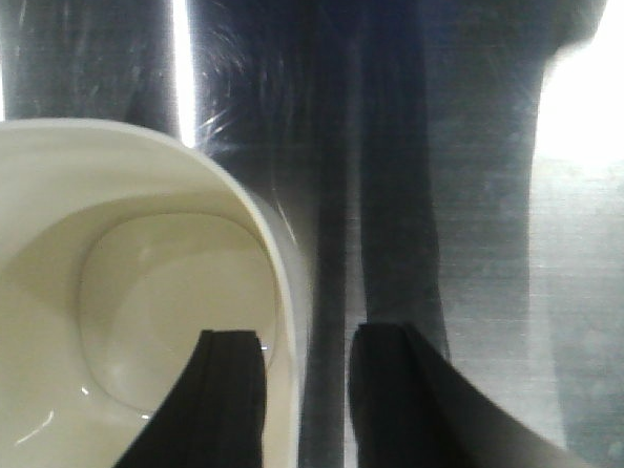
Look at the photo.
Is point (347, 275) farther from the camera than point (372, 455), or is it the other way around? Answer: point (347, 275)
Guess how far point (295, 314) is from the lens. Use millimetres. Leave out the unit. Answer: 169
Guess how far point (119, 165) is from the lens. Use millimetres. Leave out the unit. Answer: 131
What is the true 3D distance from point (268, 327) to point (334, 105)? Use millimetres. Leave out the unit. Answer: 109
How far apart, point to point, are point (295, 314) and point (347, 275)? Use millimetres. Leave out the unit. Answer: 79
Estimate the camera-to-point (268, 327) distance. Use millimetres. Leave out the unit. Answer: 235
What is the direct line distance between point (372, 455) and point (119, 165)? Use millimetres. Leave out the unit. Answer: 94
